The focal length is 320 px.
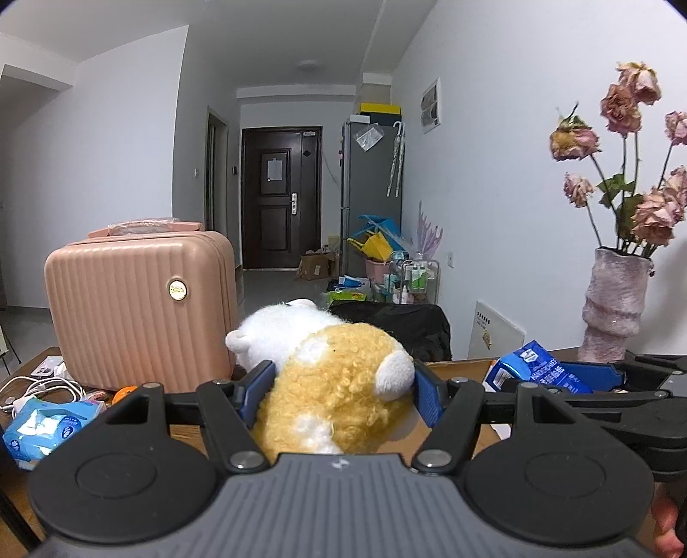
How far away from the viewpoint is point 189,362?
0.382m

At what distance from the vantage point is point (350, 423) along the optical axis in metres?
0.111

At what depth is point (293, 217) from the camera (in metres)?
4.543

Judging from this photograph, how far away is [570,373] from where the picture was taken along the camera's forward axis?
0.178 m

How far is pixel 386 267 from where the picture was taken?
2454 millimetres

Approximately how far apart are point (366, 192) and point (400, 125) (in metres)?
0.720

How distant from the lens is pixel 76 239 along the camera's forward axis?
222.0cm

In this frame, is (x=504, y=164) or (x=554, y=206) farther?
(x=504, y=164)

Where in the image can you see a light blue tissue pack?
(43,423)

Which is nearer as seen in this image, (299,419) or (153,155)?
(299,419)

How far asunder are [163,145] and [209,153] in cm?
111.0

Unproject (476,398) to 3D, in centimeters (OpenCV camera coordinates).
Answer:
(4.2, 3.5, 9.0)

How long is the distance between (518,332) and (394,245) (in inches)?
58.82

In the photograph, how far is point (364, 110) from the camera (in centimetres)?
277.7

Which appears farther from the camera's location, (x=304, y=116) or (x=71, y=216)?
(x=304, y=116)

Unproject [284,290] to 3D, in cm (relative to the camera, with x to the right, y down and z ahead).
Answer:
(-66.9, 4.2, 370.2)

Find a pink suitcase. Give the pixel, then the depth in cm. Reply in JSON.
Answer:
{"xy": [138, 309], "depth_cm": 35.7}

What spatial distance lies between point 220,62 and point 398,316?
346.5 centimetres

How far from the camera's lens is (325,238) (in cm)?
467.9
